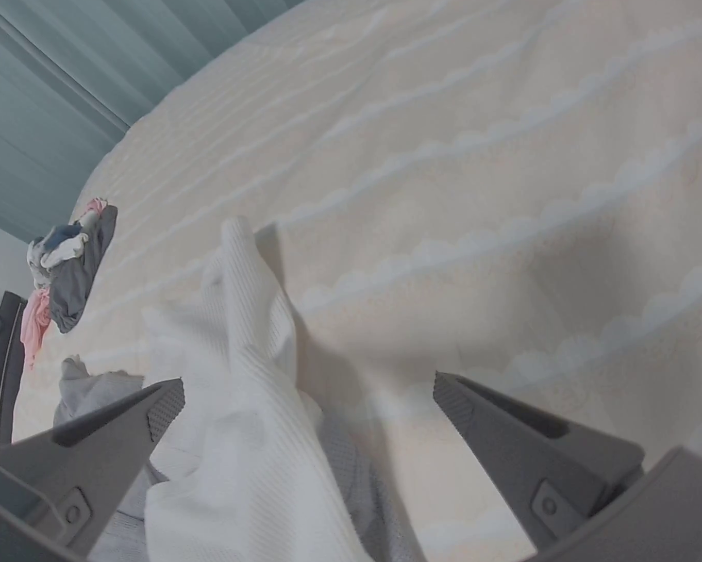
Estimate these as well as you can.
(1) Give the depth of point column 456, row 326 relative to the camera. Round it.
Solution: About 0.15 m
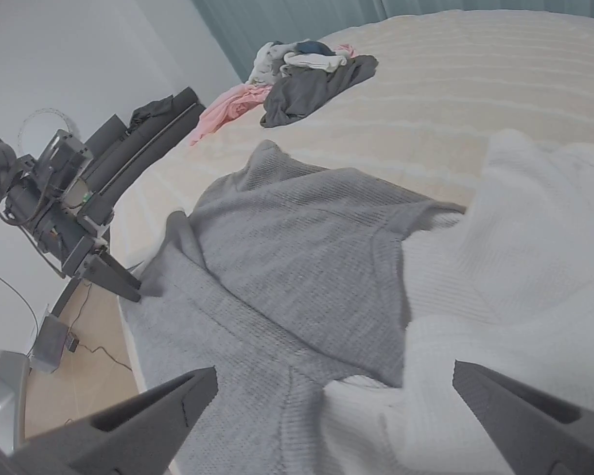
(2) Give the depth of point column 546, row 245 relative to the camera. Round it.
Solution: About 0.10 m
